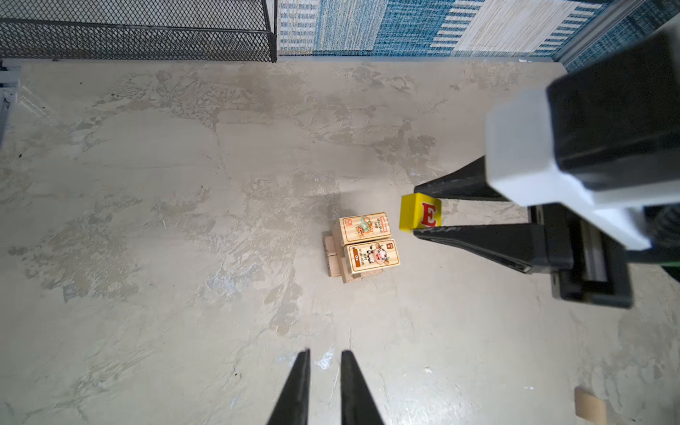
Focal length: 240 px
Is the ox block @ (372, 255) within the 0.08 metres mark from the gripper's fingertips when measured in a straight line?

nope

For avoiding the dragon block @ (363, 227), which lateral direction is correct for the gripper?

left

